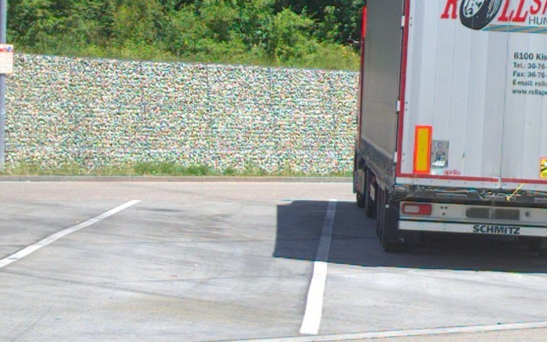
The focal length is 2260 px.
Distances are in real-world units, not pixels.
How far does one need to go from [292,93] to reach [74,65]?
6.57 metres

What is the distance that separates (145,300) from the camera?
2139 centimetres

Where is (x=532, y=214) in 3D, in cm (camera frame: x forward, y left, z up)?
(2682, -308, -52)

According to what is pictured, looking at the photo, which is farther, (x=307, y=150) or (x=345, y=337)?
(x=307, y=150)

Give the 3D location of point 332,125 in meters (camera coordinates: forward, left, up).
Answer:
(55.44, -1.44, 1.11)

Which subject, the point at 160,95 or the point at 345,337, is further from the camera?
the point at 160,95

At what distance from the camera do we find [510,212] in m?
26.8

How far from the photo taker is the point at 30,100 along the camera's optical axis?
4942 centimetres

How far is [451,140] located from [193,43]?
1172 inches

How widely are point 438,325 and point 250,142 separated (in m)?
33.5

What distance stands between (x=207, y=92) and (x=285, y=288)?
29899 mm

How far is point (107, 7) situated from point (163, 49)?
2.55 metres

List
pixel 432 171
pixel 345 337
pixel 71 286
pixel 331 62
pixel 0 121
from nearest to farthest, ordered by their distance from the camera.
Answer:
pixel 345 337, pixel 71 286, pixel 432 171, pixel 0 121, pixel 331 62

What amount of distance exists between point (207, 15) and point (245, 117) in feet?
12.9

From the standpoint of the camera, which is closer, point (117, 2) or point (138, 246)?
point (138, 246)

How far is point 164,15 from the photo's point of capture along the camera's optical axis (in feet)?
181

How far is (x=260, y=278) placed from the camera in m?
24.2

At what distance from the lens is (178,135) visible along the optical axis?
5213 cm

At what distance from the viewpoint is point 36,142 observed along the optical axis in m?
49.4

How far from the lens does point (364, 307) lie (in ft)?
70.9

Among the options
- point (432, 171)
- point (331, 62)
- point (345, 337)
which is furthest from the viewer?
point (331, 62)

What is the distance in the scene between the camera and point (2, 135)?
48.8 m

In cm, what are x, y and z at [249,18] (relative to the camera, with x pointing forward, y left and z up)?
(5655, 60, 377)
